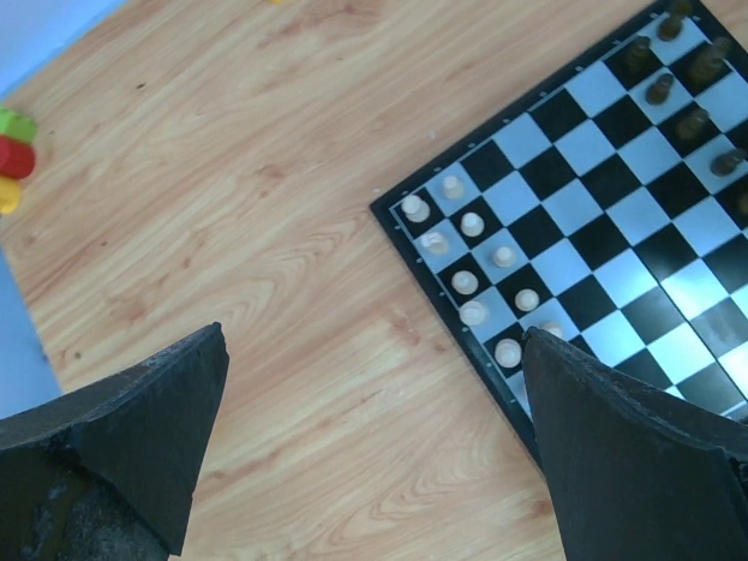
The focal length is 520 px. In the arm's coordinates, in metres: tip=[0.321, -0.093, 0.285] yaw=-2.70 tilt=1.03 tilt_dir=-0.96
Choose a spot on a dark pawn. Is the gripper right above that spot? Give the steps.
Dark pawn: pixel (657, 91)
Going straight down, the gripper lands at: (464, 339)
Error right in the picture ≈ 0.138 m
Error up in the picture ≈ 0.172 m
Picture right, in the arm's axes = (cos(yaw), sin(yaw)) = (cos(-2.70), sin(-2.70)) = (-0.904, -0.427)
Picture up, in the arm's axes = (-sin(yaw), cos(yaw)) = (0.427, -0.904)
Move = error right × picture right + error up × picture up = 0.138 × (-0.904, -0.427) + 0.172 × (0.427, -0.904) = (-0.051, -0.214) m
New position = tip + move = (0.321, -0.093) + (-0.051, -0.214) = (0.270, -0.307) m
Distance to move = √((-0.051)² + (-0.214)²) = 0.220 m
Lined up (within 0.02 m)? 0.220 ≥ 0.02, so no
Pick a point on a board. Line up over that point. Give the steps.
Board: pixel (728, 320)
Going straight down, the gripper lands at: (464, 339)
Error right in the picture ≈ 0.179 m
Error up in the picture ≈ 0.015 m
Picture right, in the arm's axes = (cos(yaw), sin(yaw)) = (cos(-2.70), sin(-2.70)) = (-0.904, -0.427)
Picture up, in the arm's axes = (-sin(yaw), cos(yaw)) = (0.427, -0.904)
Move = error right × picture right + error up × picture up = 0.179 × (-0.904, -0.427) + 0.015 × (0.427, -0.904) = (-0.155, -0.090) m
New position = tip + move = (0.321, -0.093) + (-0.155, -0.090) = (0.166, -0.183) m
Distance to move = √((-0.155)² + (-0.090)²) = 0.179 m
Lined up already (within 0.02 m)? 0.179 ≥ 0.02, so no
